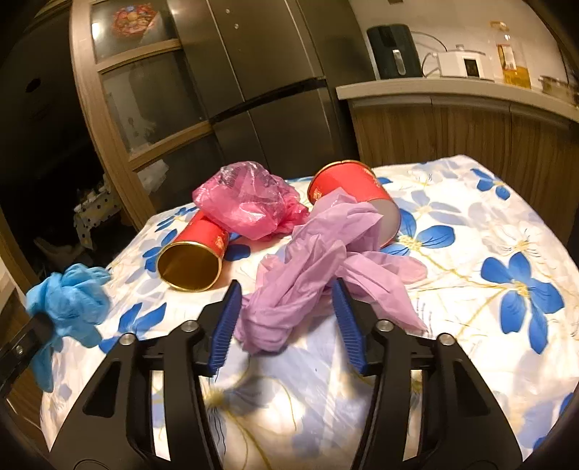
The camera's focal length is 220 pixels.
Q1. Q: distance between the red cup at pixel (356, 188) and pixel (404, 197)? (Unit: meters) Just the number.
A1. 0.12

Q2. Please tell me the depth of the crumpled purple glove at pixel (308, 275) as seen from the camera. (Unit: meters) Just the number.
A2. 0.12

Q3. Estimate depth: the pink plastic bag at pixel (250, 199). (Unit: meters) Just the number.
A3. 0.22

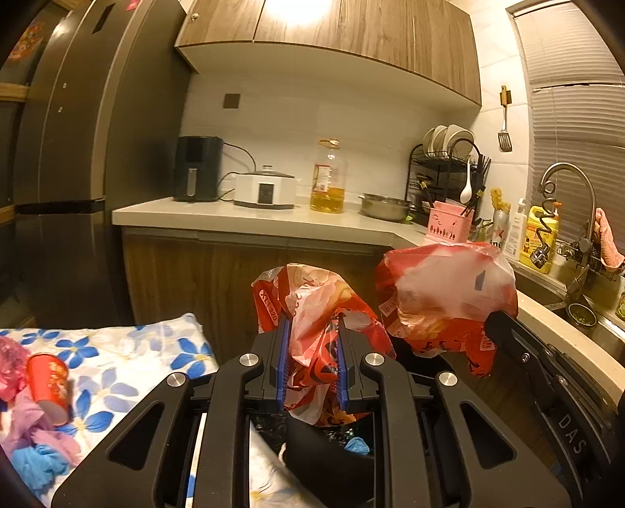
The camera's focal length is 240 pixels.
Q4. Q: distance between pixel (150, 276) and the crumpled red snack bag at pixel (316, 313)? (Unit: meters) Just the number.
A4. 0.85

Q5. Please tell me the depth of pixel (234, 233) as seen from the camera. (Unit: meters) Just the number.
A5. 0.72

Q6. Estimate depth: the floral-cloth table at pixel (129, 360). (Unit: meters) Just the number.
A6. 0.28

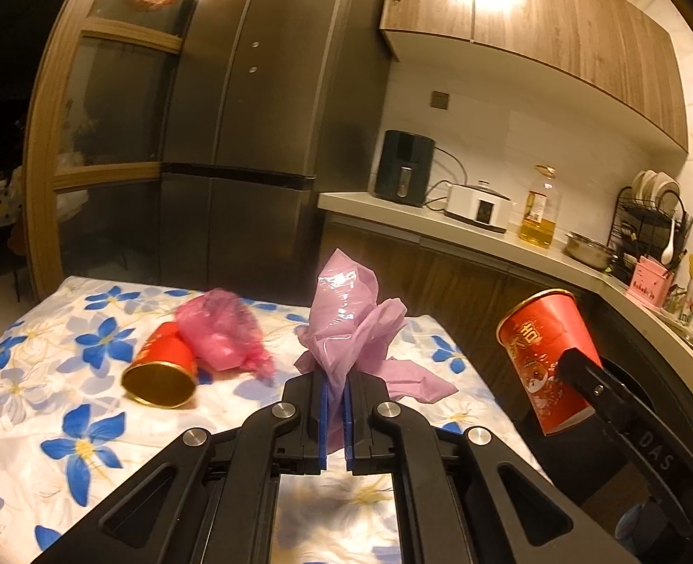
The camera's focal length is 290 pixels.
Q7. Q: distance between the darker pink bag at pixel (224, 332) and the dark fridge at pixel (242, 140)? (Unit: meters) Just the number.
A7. 0.74

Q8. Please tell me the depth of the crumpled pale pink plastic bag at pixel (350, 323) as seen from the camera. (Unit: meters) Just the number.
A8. 0.12

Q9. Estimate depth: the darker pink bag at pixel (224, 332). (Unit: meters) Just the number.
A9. 0.29

